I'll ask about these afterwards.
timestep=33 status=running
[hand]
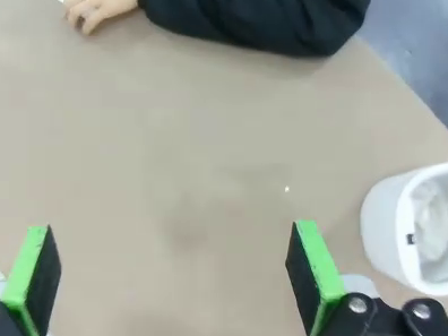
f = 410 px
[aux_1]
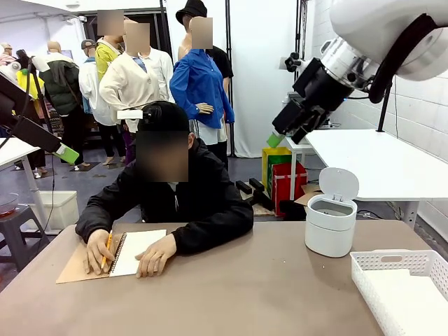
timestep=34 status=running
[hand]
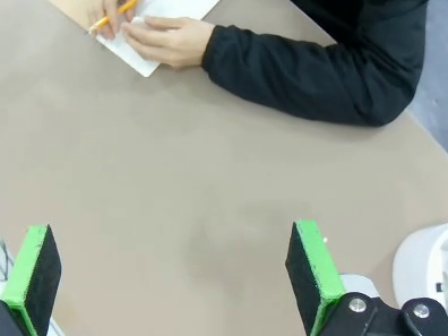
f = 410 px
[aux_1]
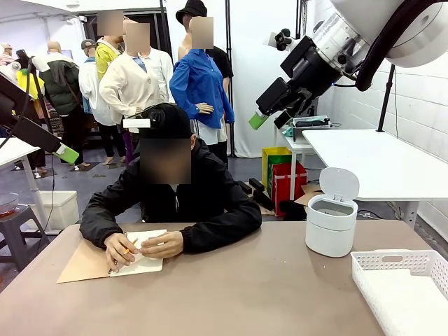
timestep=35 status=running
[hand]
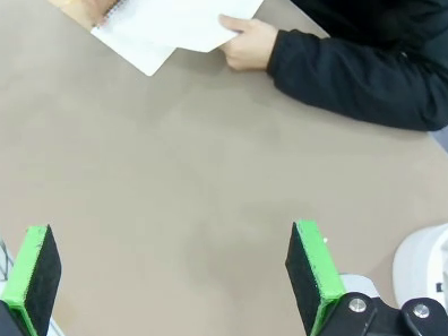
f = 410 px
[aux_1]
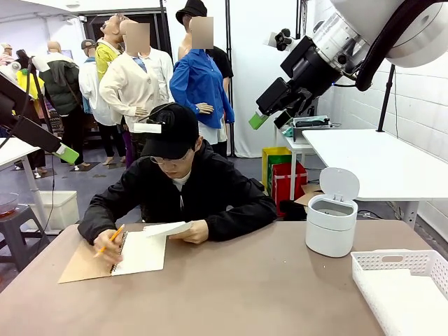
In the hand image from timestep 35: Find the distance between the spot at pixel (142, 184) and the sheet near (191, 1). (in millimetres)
304 mm
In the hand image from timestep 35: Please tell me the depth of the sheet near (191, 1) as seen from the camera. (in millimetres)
627 mm
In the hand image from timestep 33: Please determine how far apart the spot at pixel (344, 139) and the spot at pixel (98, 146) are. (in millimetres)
326 mm
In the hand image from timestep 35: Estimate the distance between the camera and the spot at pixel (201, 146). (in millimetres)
581 mm
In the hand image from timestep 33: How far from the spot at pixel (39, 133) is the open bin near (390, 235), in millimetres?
471 mm
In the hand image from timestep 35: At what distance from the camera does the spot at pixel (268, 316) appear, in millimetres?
528 mm
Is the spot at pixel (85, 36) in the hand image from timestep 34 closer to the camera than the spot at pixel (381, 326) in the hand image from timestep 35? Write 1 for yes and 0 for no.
0
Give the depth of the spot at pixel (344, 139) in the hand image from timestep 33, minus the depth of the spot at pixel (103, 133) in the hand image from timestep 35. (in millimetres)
-80 mm
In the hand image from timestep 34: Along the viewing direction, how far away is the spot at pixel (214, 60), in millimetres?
545 mm
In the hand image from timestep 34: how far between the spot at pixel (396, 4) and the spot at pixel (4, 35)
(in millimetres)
656 mm
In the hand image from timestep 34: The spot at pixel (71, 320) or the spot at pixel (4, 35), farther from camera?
The spot at pixel (4, 35)
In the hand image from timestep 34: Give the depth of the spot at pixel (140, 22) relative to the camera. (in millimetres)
564 mm
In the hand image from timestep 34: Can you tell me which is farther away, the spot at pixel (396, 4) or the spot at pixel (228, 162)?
The spot at pixel (228, 162)
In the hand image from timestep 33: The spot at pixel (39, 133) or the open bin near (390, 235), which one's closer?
The open bin near (390, 235)
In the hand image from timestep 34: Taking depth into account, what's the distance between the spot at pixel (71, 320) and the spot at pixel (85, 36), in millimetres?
453 mm
